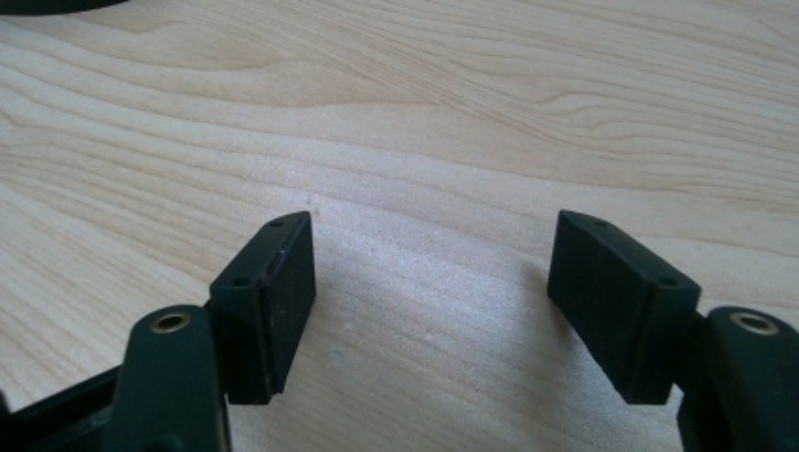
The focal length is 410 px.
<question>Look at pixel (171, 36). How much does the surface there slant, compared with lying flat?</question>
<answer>0°</answer>
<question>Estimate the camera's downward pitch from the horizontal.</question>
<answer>61°</answer>
